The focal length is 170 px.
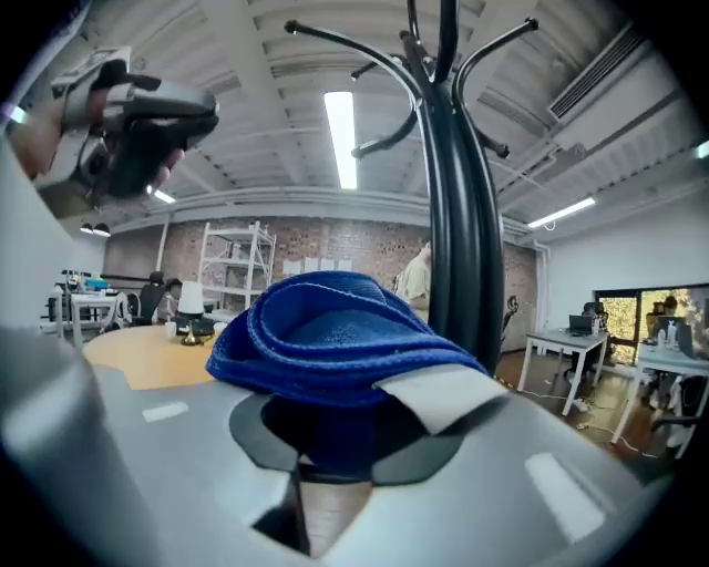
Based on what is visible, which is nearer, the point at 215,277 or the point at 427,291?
the point at 427,291

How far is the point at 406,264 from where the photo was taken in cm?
249.6

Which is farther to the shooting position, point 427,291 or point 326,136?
point 326,136

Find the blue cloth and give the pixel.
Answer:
(332, 332)

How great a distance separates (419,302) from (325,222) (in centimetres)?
196.8

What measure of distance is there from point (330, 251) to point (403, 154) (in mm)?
1677

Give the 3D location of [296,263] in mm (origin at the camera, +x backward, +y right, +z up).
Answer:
(-2483, -878, 234)

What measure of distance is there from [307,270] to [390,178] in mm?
1886

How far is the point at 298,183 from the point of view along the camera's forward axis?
83.38 inches

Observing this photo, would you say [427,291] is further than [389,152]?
No

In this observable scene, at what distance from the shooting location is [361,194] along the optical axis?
2140mm

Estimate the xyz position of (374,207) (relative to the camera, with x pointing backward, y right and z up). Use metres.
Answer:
(-2.522, 0.344, 1.123)

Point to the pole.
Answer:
[460, 222]

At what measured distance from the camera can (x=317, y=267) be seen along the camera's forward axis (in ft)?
8.134

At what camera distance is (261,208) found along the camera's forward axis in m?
2.525

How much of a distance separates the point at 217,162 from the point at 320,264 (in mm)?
2281

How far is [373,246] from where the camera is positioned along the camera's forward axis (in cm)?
251.4

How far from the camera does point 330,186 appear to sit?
2.482m

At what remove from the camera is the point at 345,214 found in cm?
251.7
